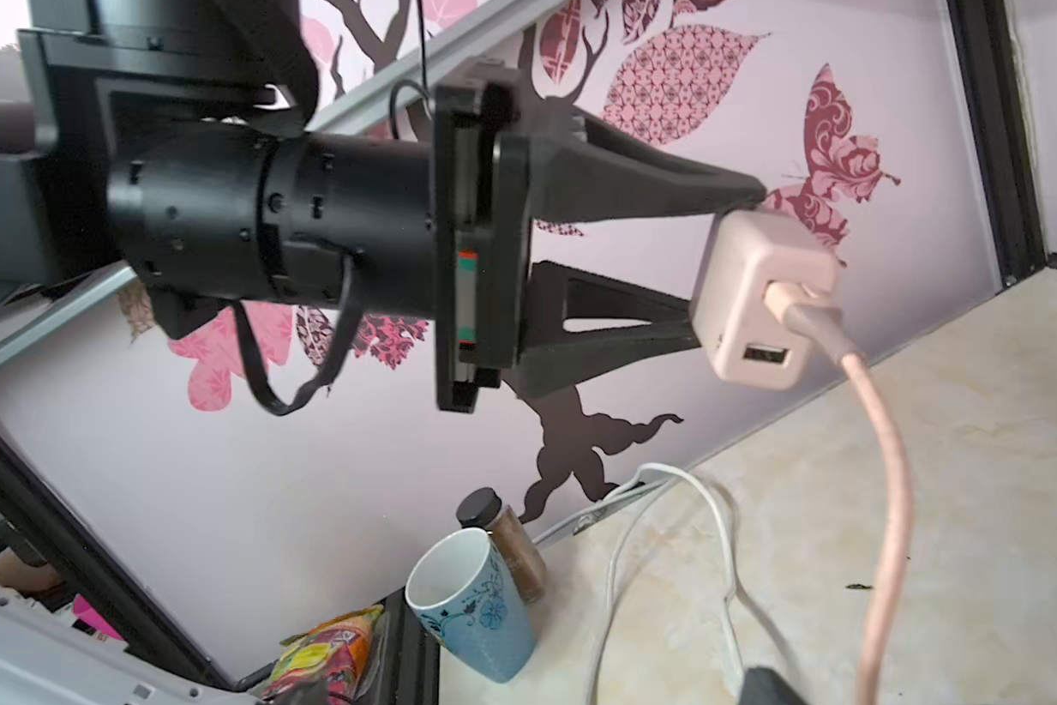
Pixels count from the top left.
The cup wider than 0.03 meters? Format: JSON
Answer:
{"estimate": true}
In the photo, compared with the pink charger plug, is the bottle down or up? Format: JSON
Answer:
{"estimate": "down"}
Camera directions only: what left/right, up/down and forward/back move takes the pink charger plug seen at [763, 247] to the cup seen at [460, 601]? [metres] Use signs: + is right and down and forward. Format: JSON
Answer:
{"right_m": -0.122, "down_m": 0.199, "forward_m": 0.273}
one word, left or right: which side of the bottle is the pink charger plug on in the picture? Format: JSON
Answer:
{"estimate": "right"}
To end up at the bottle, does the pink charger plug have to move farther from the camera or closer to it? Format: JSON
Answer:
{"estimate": "farther"}
